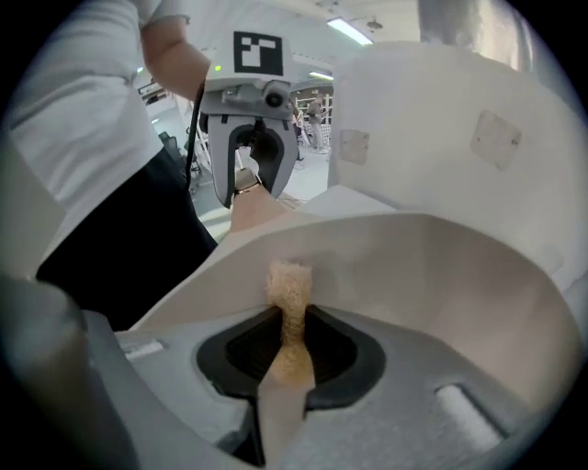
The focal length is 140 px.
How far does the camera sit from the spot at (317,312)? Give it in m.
0.090 m
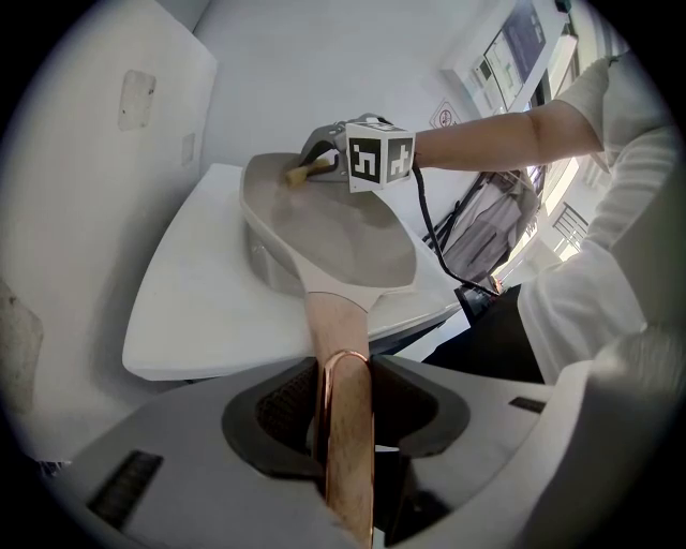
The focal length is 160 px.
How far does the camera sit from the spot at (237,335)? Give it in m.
0.106 m
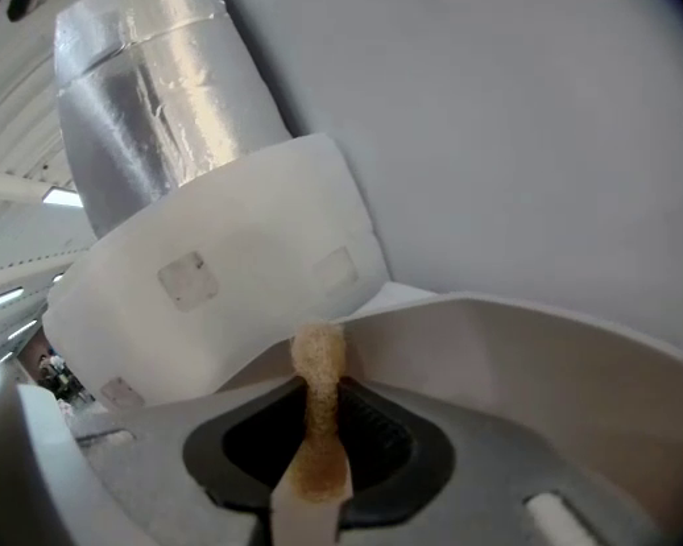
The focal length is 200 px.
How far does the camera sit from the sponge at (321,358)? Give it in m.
0.104 m
